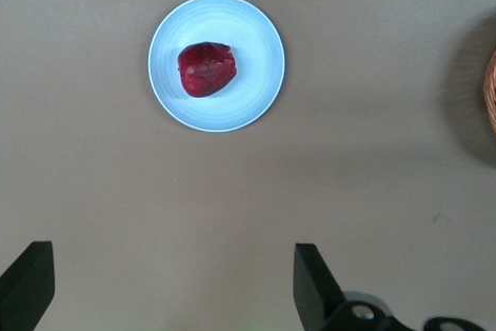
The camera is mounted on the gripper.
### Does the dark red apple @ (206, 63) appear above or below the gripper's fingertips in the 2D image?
The dark red apple @ (206, 63) appears above the gripper's fingertips in the 2D image.

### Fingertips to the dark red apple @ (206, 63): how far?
Looks like 403 millimeters.

